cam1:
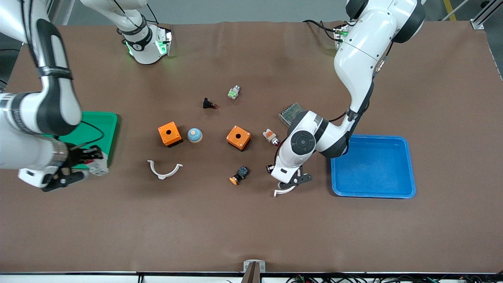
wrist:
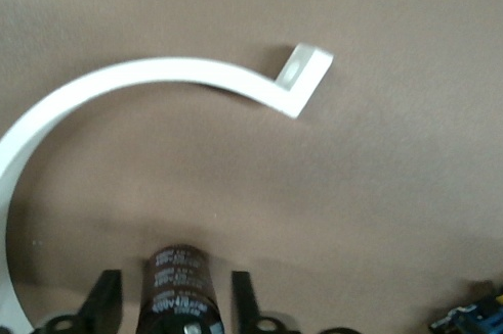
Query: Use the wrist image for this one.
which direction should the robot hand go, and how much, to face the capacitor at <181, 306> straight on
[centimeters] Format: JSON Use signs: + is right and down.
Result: {"right_cm": 0.5, "down_cm": -1.8}
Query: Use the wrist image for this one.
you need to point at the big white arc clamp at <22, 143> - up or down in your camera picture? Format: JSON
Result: {"result": "up"}
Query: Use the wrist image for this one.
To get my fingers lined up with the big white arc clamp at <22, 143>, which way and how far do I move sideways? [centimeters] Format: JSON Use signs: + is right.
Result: {"right_cm": -4.9}
